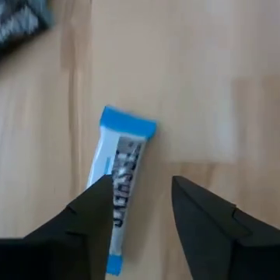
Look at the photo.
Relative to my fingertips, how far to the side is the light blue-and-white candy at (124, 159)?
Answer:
Left by 0.8cm
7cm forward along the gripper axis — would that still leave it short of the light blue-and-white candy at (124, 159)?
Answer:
No
